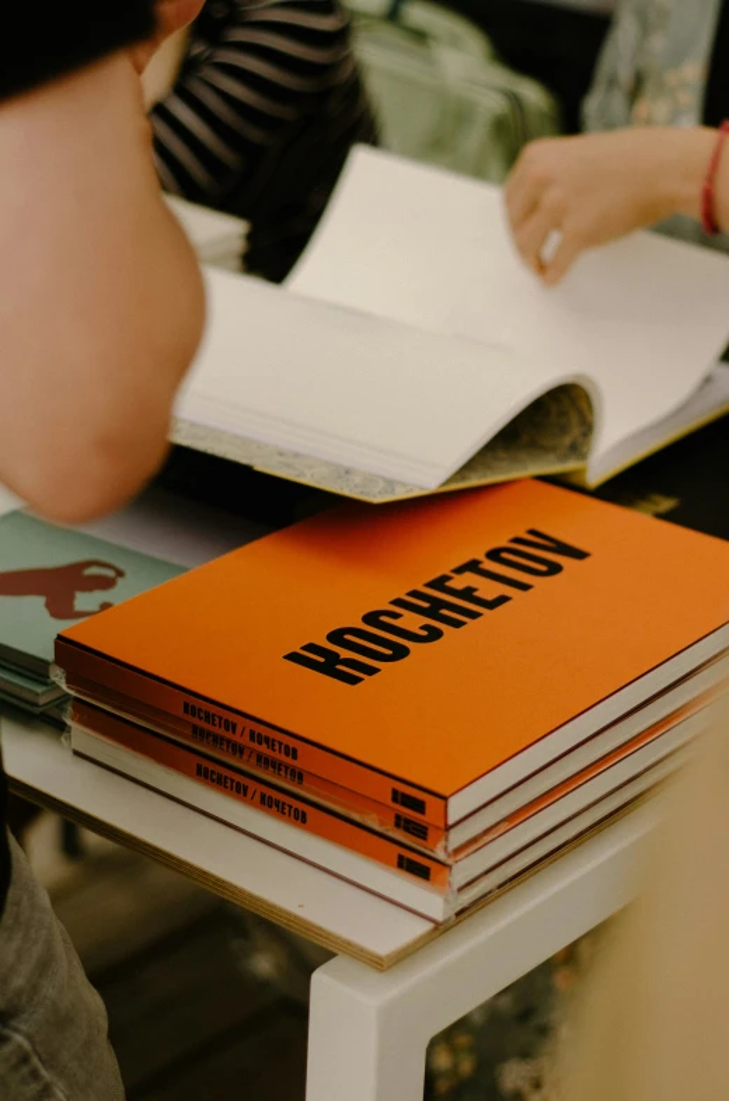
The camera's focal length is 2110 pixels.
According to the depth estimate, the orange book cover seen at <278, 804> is 1063 millimetres from the camera.
